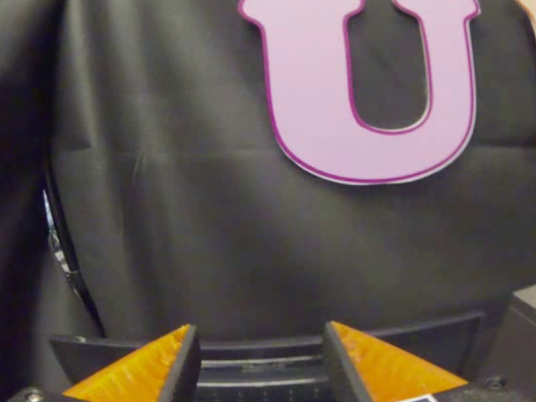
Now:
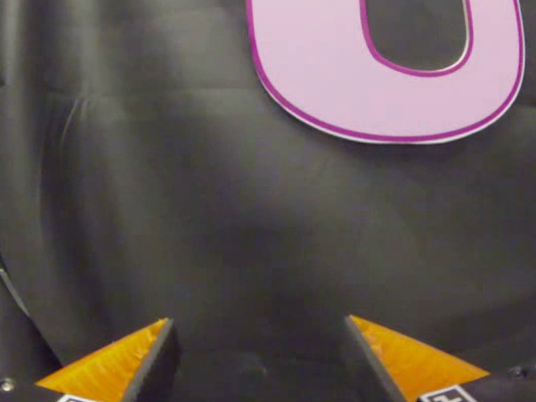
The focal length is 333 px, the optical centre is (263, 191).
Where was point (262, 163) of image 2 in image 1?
[281, 202]
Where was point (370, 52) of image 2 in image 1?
[355, 119]
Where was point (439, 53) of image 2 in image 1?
[406, 114]
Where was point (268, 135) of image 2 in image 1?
[284, 183]
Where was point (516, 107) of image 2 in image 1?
[469, 149]
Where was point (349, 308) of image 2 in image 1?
[344, 312]
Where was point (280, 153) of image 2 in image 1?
[293, 195]
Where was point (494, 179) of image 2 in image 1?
[455, 205]
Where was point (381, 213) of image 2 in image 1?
[368, 235]
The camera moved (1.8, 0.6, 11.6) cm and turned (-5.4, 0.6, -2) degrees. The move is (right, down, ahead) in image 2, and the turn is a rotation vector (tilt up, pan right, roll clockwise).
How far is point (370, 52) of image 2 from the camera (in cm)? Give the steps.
In image 1: (355, 119)
Lens distortion: too large to triangulate
Depth by eye ≈ 24.6 cm
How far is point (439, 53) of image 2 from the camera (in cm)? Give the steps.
In image 1: (406, 114)
Lens distortion: too large to triangulate
Depth by eye ≈ 24.0 cm
